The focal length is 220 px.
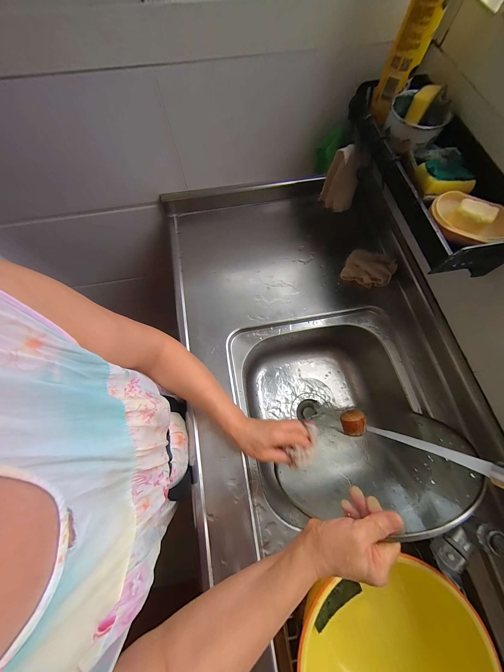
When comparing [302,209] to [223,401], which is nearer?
[223,401]

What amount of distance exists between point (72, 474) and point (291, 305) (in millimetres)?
495

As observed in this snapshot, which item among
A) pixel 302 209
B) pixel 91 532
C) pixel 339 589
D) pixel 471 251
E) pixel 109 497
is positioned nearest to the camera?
pixel 91 532

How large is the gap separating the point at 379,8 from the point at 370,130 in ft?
0.927

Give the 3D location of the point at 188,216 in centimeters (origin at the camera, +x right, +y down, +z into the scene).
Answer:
(-19.5, -36.7, 69.1)

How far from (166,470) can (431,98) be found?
2.477ft

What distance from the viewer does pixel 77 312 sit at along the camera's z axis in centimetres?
22.5

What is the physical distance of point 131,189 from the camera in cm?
80.0

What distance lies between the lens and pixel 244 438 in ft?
1.260

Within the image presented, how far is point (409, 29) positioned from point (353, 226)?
377mm

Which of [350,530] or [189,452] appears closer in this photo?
[350,530]

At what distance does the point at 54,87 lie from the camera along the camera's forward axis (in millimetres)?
514

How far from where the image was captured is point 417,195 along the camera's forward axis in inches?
14.56

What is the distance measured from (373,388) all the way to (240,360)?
45.1cm

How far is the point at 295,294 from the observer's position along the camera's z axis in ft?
1.889

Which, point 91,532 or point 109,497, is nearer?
point 91,532

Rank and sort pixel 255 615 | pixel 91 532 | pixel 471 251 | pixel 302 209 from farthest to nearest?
pixel 302 209, pixel 471 251, pixel 255 615, pixel 91 532

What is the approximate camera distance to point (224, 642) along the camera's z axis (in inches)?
9.19

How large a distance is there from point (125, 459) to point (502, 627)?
0.750 meters

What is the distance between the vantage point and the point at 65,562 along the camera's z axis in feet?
0.521

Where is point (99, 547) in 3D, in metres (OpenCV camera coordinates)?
(-0.128, 0.177, 0.188)

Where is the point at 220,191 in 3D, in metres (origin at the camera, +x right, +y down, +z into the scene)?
(-0.092, -0.421, 0.655)

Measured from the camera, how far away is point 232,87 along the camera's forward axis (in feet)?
1.913
